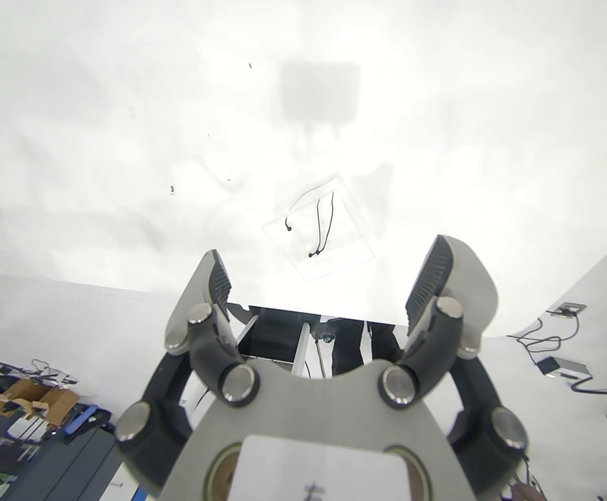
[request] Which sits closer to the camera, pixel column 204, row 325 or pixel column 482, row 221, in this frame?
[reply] pixel column 204, row 325
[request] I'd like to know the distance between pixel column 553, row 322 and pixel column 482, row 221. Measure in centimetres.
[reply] ~164.8 cm
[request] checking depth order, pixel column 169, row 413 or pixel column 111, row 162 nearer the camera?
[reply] pixel column 169, row 413
